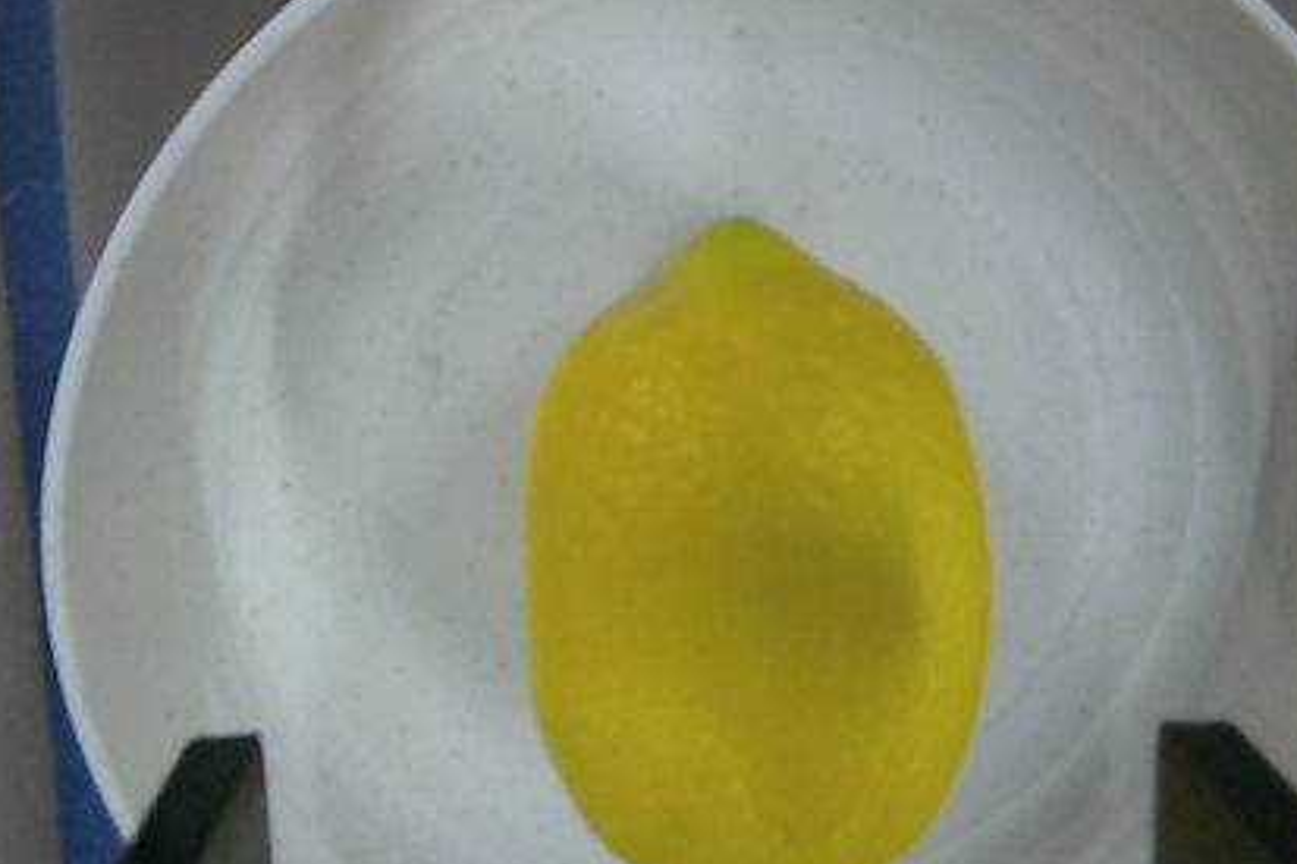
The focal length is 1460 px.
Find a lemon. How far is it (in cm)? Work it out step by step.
Pixel: (758, 567)
Edges: (529, 574), (987, 574)
Size in pixels = 987 - 529 = 458 px
Physical size ≈ 5.5 cm
Depth = focal length · physical size / size in pixels = 1460 · 5.5 / 458 = 17.5 cm
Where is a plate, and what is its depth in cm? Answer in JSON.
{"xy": [896, 45], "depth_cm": 21.1}
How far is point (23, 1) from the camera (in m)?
0.208
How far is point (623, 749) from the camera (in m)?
0.173
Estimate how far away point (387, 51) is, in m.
0.201
